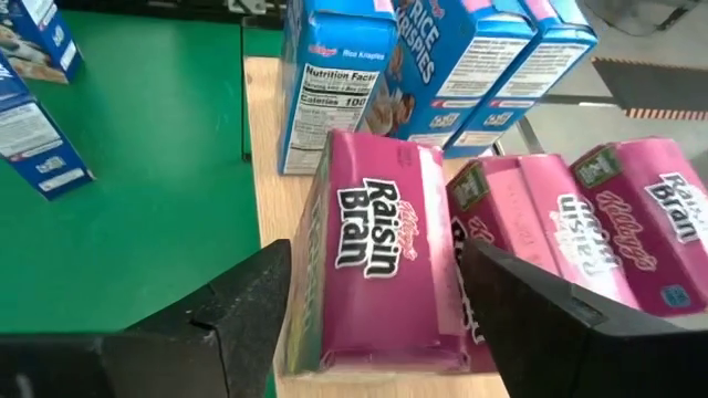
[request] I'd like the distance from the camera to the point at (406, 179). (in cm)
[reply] The depth is 11.3 cm.
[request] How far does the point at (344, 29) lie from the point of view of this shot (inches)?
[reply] The camera is 5.8 in from the point at (344, 29).
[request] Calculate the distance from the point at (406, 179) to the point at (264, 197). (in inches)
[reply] It comes to 5.6 in.
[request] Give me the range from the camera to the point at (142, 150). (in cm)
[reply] The camera is 38.0 cm from the point at (142, 150).
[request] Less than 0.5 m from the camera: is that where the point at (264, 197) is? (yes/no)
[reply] Yes.
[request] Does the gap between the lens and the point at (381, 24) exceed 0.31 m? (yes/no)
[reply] No.
